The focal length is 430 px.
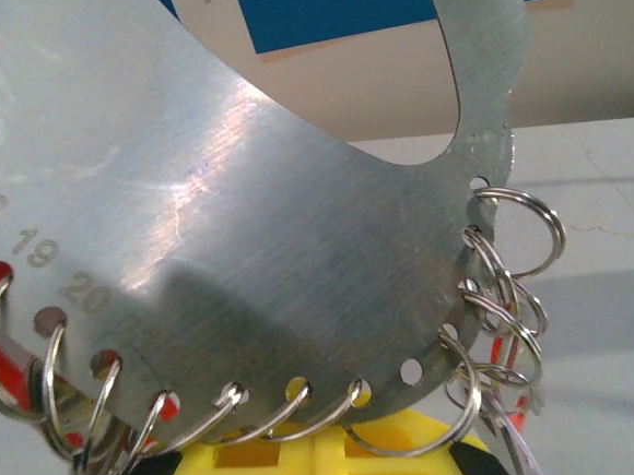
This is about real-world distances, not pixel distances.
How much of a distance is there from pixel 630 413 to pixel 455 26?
269mm

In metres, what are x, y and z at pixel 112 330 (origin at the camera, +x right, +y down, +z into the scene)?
(-0.030, 0.014, 0.062)

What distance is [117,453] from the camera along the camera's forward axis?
0.210 ft

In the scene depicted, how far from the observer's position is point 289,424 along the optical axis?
0.070m

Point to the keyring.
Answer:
(354, 399)

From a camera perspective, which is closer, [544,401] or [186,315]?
[186,315]

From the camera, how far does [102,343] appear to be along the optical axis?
0.203ft

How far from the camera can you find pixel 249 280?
0.066 m

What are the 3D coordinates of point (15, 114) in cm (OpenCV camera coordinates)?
(-4.4, -1.8, 6.1)

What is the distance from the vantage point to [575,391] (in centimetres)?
26.8

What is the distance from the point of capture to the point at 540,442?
9.87 inches

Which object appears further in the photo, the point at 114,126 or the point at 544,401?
the point at 544,401

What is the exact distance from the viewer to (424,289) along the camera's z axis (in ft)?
0.235

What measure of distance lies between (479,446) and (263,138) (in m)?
0.057

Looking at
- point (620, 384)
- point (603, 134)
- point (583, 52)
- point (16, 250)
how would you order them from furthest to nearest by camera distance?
point (583, 52) → point (603, 134) → point (620, 384) → point (16, 250)

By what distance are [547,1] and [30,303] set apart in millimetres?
596

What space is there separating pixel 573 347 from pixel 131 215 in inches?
12.28

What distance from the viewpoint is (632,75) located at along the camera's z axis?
0.511 metres
